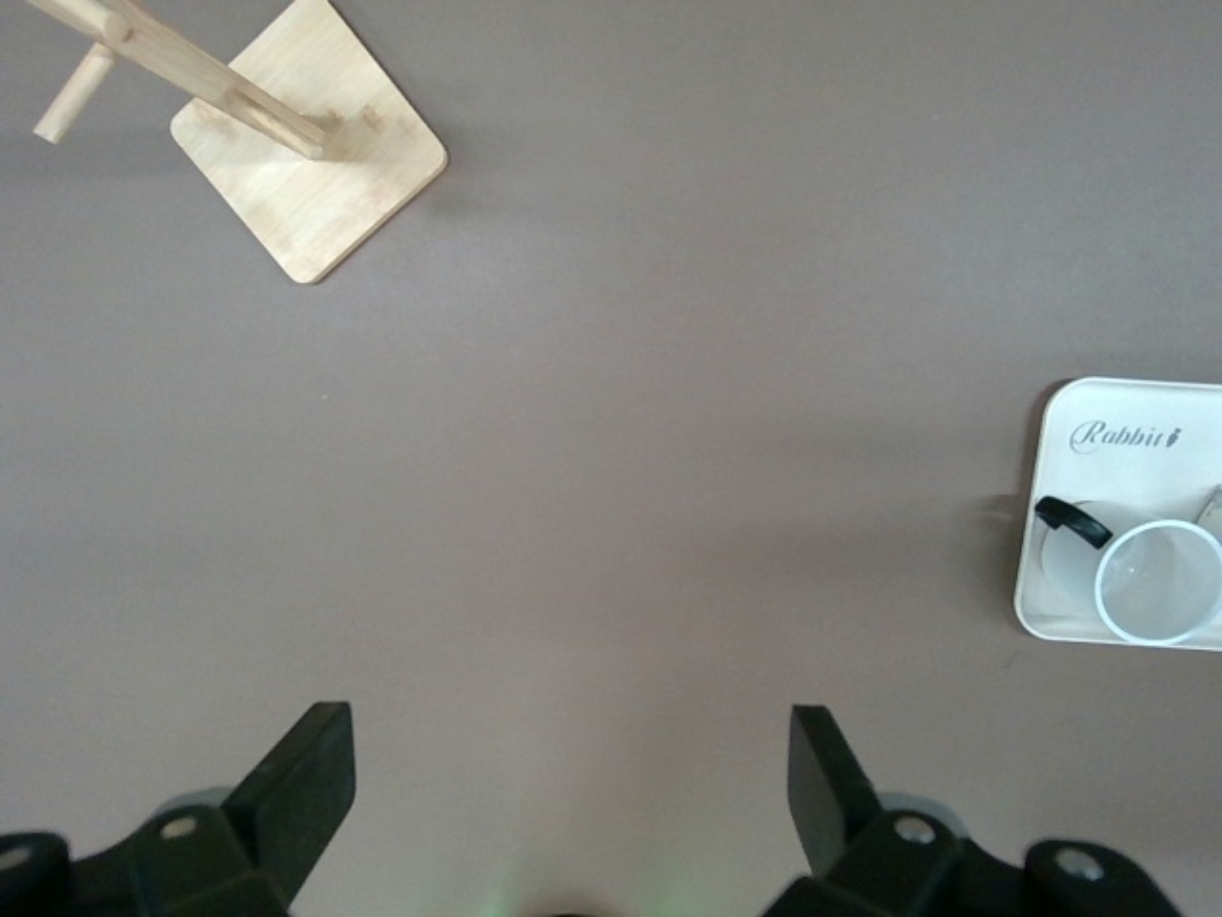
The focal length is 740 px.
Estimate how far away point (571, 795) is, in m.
0.670
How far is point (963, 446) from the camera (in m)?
0.608
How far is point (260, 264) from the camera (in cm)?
60.1
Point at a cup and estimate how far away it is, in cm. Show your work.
Position in the image: (1148, 572)
Edges: (1110, 629), (1139, 512)
Size in pixels = √((1139 - 1110)² + (629 - 512)²) = 121 px
Real size ≈ 9.3 cm
Depth = focal length · real size / size in pixels = 740 · 9.3 / 121 = 56.9 cm
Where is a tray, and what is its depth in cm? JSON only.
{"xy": [1121, 440], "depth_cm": 60.0}
